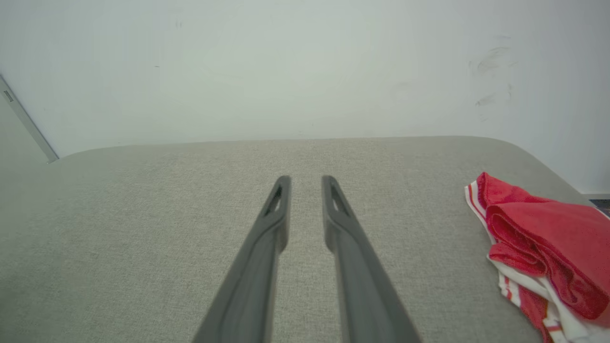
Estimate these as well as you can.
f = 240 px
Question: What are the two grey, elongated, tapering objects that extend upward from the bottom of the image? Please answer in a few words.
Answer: The gripper's fingers

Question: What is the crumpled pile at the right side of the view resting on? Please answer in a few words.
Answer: A flat grey surface

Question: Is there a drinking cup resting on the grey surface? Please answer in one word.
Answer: No

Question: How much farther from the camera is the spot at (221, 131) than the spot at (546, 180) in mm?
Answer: ~383 millimeters

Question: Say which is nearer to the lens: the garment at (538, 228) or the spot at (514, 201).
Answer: The garment at (538, 228)

